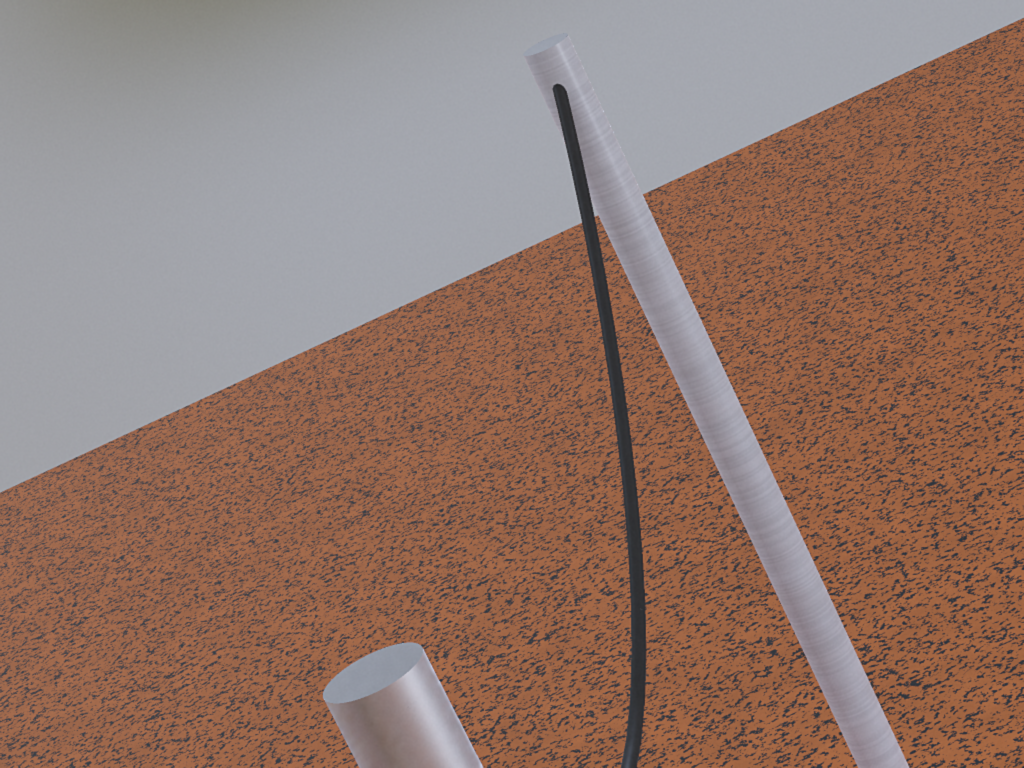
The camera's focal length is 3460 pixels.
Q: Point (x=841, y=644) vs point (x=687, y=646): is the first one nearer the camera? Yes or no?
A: yes
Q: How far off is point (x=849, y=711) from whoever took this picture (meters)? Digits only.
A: 1.28
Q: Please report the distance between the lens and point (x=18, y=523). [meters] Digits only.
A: 5.37
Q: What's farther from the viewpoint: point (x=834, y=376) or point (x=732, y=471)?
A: point (x=834, y=376)
